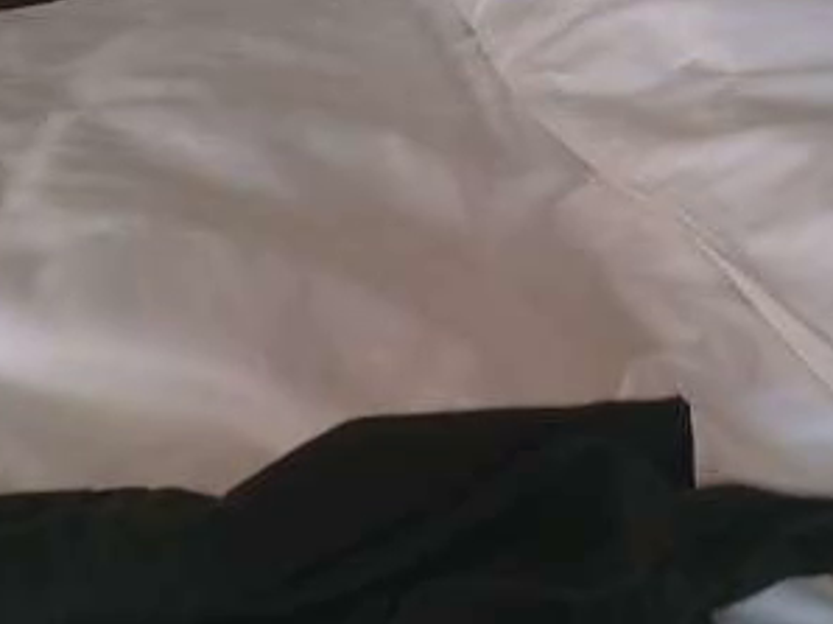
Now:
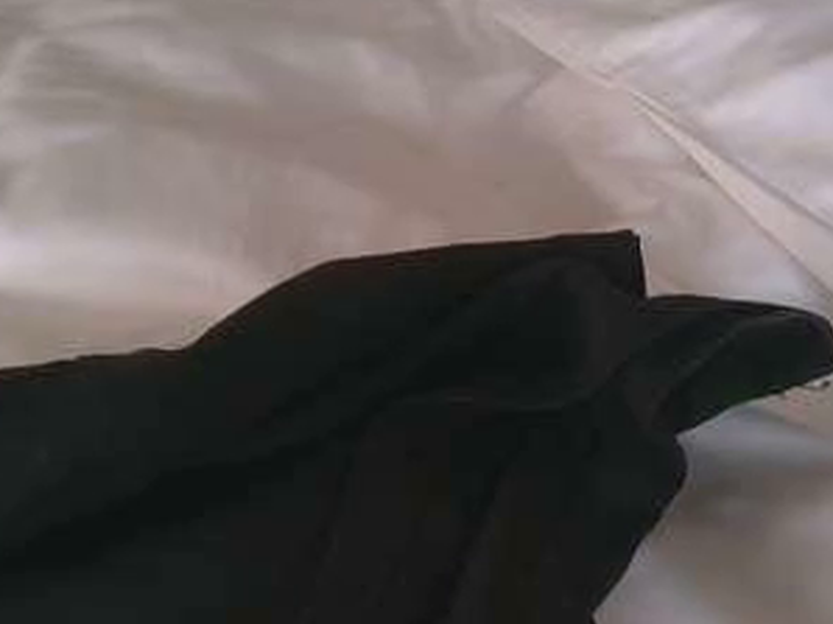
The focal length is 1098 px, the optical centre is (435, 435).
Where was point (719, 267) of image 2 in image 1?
[765, 409]
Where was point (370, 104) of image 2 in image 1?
[402, 203]
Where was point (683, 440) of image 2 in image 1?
[731, 613]
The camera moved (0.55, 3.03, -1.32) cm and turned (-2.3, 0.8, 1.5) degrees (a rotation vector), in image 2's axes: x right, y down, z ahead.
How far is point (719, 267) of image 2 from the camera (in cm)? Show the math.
Same point in image 1: (765, 409)
Lens distortion: small
With the camera's turn undone = (765, 409) rotated by (2.3, -0.8, -1.5) degrees = (748, 357)
Parallax in y = 357 − 267 = 90 px
Pixels from centre = 357 − 435 = -78 px
Depth = (focal length × move down − pixels from centre × move ahead) ÷ parallax = (1098 × 3.03 − (-78) × (-1.32)) ÷ 90 = (3326.94 − 102.96) ÷ 90 = 3223.98 ÷ 90 = 35.8 cm
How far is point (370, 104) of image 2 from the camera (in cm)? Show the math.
Same point in image 1: (402, 203)
Lens distortion: small
With the camera's turn undone = (402, 203) rotated by (2.3, -0.8, -1.5) degrees = (380, 158)
Parallax in y = 158 − 104 = 54 px
Pixels from centre = 158 − 435 = -277 px
Depth = (focal length × move down − pixels from centre × move ahead) ÷ parallax = (1098 × 3.03 − (-277) × (-1.32)) ÷ 54 = (3326.94 − 365.64) ÷ 54 = 2961.3 ÷ 54 = 54.8 cm
